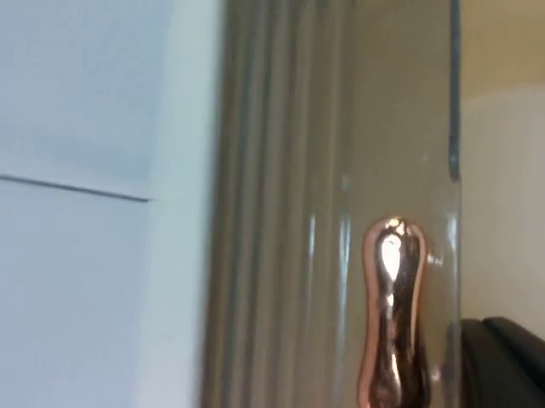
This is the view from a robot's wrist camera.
What's the z-distance of the spot at [502, 80] from the camera? Reply in plain English.
The spot at [502, 80] sits about 35.3 centimetres away.
What's the z-distance of the spot at [65, 296] from the camera? Reply in plain English.
The spot at [65, 296] sits about 38.3 centimetres away.
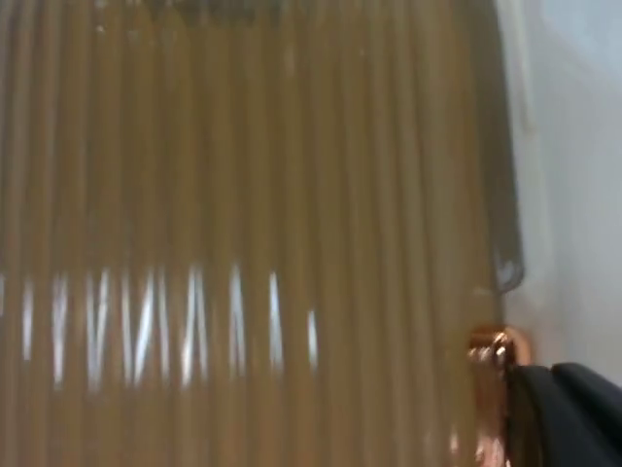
What's the z-distance of the spot at [585, 449] from the camera? Reply in plain English.
The spot at [585, 449] sits about 8.5 centimetres away.
What's the z-distance of the spot at [603, 446] from the camera? Reply in plain English.
The spot at [603, 446] sits about 8.8 centimetres away.
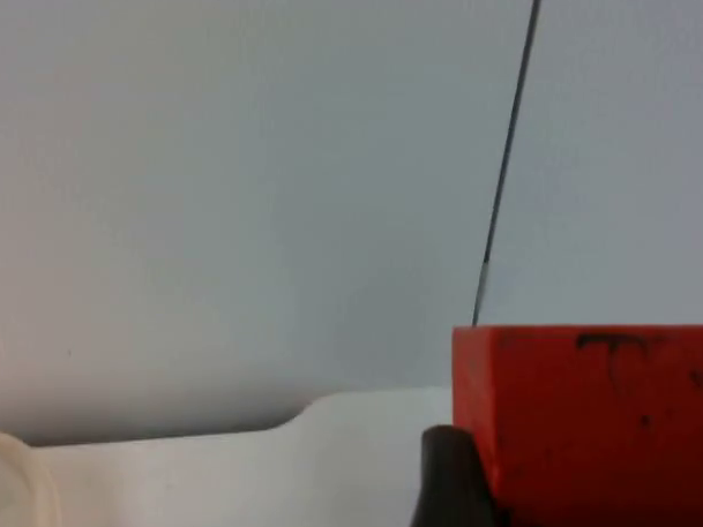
What's the z-distance of the red block located at [586, 429] from the camera? Reply in plain English.
The red block located at [586, 429] sits about 9.1 centimetres away.
What's the z-distance of the spot at [162, 211] from the camera? Reply in plain English.
The spot at [162, 211] sits about 39.8 centimetres away.
